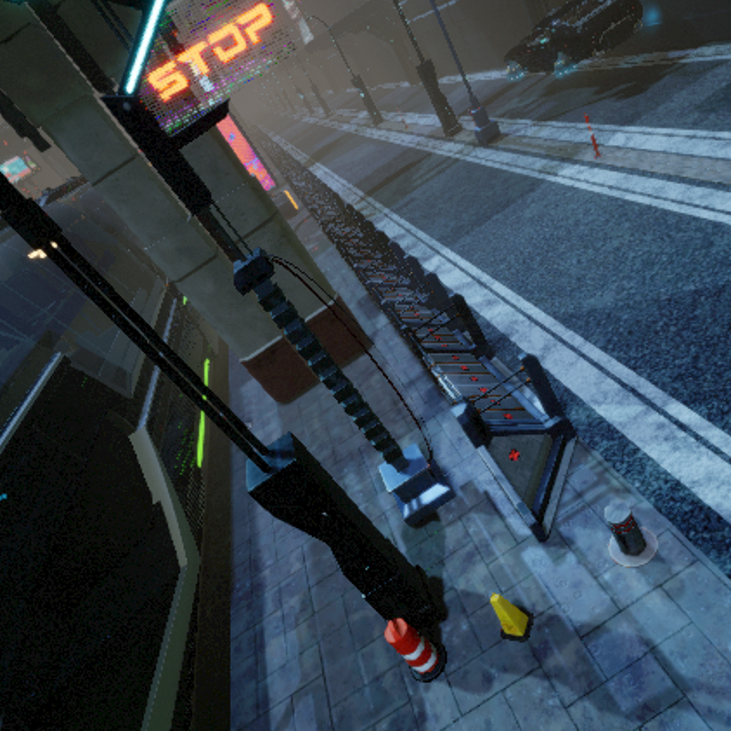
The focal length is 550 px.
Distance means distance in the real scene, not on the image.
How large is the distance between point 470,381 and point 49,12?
304 inches

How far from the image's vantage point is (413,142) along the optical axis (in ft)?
77.3

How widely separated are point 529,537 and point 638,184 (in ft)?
25.7

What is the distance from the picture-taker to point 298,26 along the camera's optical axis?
65500 mm

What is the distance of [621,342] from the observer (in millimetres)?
7153

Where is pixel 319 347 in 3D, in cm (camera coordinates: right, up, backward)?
(-44, 16, -580)

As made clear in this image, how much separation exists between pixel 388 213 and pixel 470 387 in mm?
11518

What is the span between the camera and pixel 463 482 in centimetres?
678

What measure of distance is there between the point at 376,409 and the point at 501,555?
4.03 meters

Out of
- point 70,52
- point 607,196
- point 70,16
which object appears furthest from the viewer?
point 607,196

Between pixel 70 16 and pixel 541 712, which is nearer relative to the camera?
pixel 541 712

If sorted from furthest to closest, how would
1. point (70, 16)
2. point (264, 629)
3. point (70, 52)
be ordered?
point (70, 52)
point (70, 16)
point (264, 629)

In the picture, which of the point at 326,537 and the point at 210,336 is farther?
the point at 210,336

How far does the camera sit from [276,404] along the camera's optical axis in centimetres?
1152

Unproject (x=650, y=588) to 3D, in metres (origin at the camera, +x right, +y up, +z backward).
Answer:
(2.51, -1.96, -4.46)

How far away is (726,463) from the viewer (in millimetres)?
4943

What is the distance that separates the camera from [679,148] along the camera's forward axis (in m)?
10.5

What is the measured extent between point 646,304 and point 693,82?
334 inches

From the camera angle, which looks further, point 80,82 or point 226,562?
point 226,562

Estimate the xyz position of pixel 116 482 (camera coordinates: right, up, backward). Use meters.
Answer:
(-3.20, -1.57, -7.60)

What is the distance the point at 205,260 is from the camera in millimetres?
9853

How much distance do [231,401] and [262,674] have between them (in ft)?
24.5

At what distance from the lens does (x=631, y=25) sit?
14.8 metres
